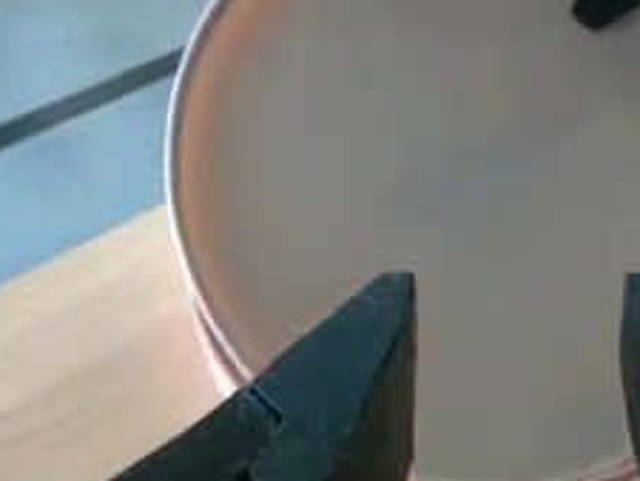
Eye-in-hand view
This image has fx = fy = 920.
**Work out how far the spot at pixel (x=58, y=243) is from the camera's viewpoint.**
Close to 173.9 cm.

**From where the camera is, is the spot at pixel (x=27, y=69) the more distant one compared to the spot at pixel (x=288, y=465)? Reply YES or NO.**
YES

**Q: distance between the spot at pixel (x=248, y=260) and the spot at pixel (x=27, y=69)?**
Just about 196.6 cm.

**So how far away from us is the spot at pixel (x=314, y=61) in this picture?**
I'd say 28.8 cm.

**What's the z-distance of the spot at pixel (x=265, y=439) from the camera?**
The depth is 6.9 cm.

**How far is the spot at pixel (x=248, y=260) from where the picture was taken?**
The depth is 27.1 cm.

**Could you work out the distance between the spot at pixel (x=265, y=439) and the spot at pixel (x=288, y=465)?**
Roughly 0.4 cm.

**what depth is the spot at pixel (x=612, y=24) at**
I'd say 29.6 cm.

